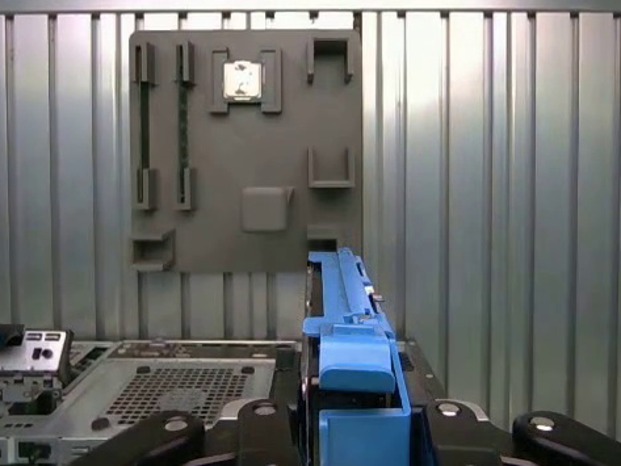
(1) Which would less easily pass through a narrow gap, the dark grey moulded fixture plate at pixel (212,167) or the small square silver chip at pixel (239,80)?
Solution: The dark grey moulded fixture plate.
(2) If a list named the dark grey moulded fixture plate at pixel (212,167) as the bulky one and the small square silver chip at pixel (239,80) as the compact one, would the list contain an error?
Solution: No.
